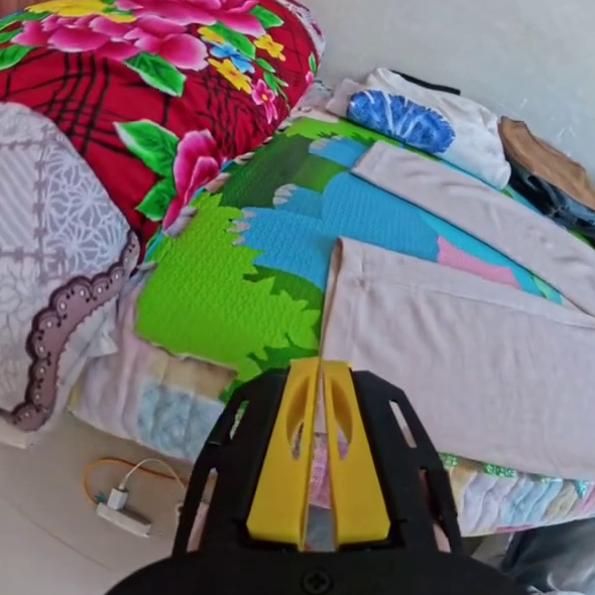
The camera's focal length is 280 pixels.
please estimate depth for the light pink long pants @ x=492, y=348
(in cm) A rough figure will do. 25 cm.
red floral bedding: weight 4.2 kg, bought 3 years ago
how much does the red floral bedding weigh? the red floral bedding weighs 4.2 kg.
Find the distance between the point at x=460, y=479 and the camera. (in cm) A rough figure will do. 19 cm.
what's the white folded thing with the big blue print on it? a piece of clothing, looks like a shirt
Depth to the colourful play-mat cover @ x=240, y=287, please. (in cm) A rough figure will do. 24 cm.
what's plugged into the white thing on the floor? a white plug or charger with a cable
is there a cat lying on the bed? no, there's no cat
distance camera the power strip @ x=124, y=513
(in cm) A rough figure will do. 50 cm.
